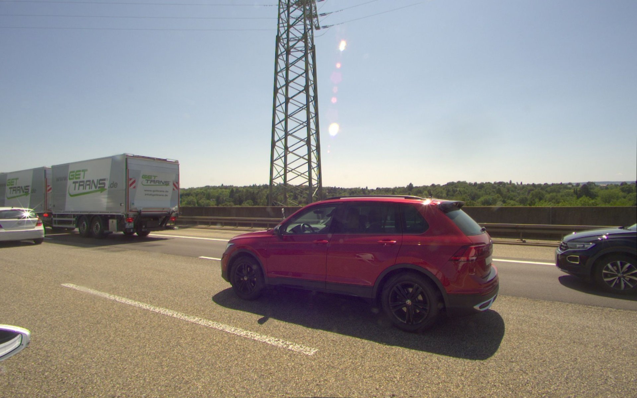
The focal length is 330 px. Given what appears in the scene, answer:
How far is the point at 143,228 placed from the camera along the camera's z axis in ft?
47.4

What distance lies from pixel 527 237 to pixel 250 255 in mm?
12907

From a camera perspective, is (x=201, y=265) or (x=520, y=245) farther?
(x=520, y=245)

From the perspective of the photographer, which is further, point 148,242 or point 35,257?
point 148,242

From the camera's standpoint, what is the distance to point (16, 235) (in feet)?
40.8

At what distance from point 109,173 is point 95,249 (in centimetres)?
455

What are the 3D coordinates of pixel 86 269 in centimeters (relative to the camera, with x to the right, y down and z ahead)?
(-568, 151, 794)

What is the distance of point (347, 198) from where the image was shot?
4.71m

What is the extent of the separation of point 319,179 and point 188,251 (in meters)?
41.9

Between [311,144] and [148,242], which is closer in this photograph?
[148,242]

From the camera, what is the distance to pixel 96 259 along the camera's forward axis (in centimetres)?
943

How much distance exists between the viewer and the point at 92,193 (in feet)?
50.5

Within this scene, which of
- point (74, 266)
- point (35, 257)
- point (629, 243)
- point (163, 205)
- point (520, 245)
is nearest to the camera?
point (629, 243)

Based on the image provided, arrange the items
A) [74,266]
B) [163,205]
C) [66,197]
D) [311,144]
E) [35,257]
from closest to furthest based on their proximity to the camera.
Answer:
[74,266]
[35,257]
[163,205]
[66,197]
[311,144]

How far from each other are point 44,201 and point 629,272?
2414 centimetres

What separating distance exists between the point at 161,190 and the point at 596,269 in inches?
610

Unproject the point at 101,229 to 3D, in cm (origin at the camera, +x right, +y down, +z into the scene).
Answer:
(-1004, 107, 1503)

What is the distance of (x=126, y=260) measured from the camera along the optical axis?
9077 mm

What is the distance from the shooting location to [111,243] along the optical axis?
520 inches

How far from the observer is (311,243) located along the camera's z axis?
182 inches

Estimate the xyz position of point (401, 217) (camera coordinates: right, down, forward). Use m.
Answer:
(1.05, 0.15, 4.14)

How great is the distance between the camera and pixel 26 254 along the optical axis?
10417mm

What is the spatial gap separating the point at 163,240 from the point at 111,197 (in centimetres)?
293
